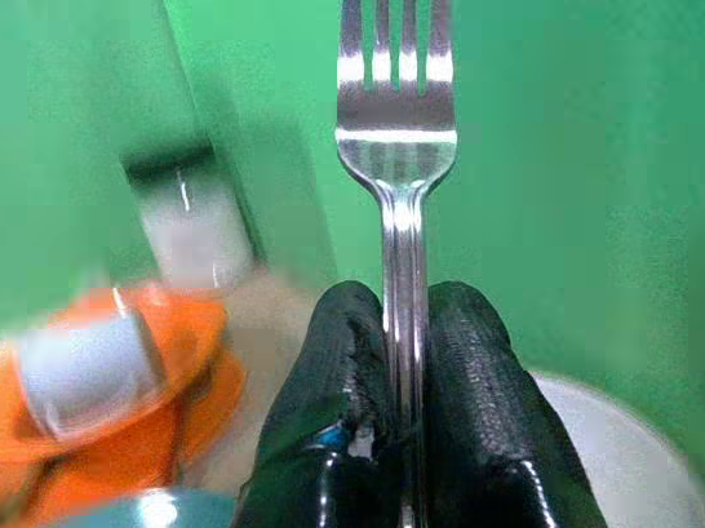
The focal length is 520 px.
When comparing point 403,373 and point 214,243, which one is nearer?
point 403,373

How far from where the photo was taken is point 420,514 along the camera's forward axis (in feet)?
0.236

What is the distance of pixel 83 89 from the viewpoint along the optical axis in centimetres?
53.8

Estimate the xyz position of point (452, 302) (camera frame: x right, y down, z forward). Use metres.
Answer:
(0.016, 0.006, 0.081)

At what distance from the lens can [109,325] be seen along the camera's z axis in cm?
37.0

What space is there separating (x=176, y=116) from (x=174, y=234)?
146 millimetres

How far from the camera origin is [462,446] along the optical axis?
0.201 ft

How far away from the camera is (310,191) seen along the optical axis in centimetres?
39.9

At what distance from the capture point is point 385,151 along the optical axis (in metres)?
0.107

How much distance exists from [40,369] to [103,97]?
12.93 inches

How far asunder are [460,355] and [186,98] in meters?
0.550

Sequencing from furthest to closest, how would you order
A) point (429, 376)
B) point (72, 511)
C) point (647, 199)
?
point (72, 511)
point (647, 199)
point (429, 376)

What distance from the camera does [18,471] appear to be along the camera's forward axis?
36.1cm

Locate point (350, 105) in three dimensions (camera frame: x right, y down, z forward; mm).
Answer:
(0, -34, 112)

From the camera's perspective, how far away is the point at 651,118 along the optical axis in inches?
7.01

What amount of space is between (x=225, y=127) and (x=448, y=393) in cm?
46.2

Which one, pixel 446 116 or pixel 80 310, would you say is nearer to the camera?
pixel 446 116

